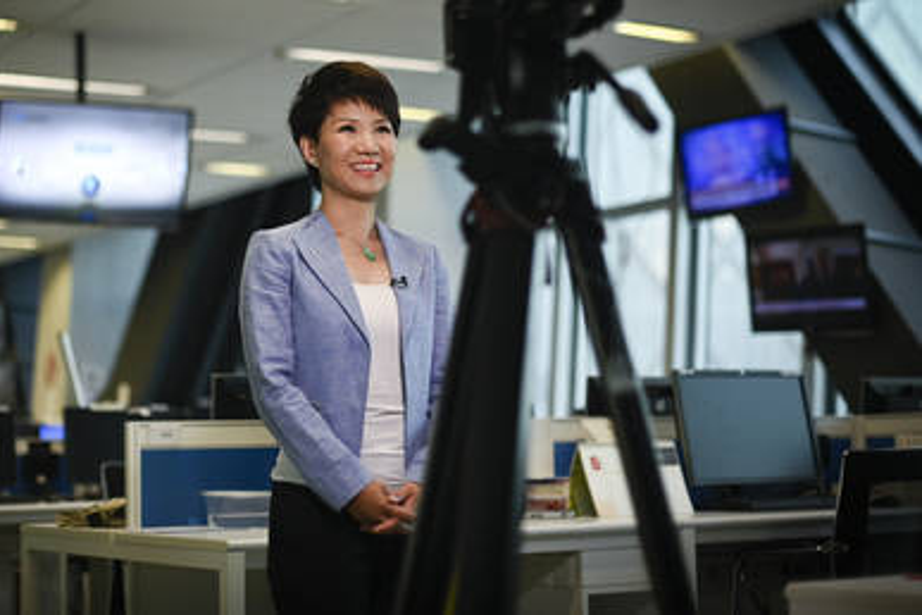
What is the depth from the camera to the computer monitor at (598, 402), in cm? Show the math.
Opposite edges: (585, 396), (674, 397)
Actual span across the line of sight: about 31.4 cm
Span in the image = sqrt((674 - 585)^2 + (397 - 396)^2) = 89 px
Focal length: about 1400 px
Depth = focal length * actual span / span in the image = 1400 * 31.4 / 89 = 493.9 cm
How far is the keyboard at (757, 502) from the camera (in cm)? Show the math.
Opposite edges: (697, 506), (834, 501)
Actual span across the line of sight: about 39.4 cm
Span in the image = sqrt((834 - 697)^2 + (506 - 501)^2) = 137 px
Depth = focal length * actual span / span in the image = 1400 * 39.4 / 137 = 402.6 cm
